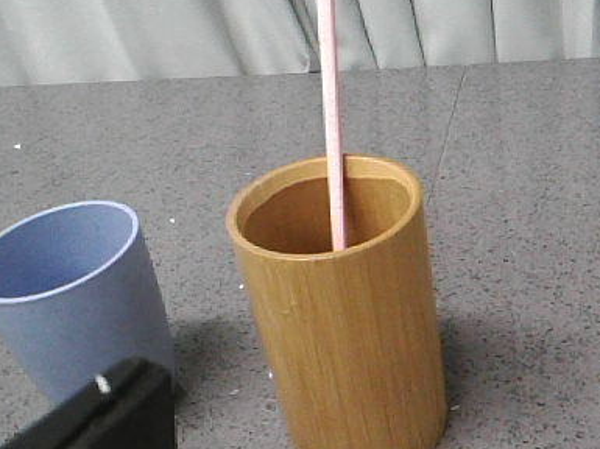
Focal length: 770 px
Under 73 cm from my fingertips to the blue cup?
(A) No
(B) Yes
B

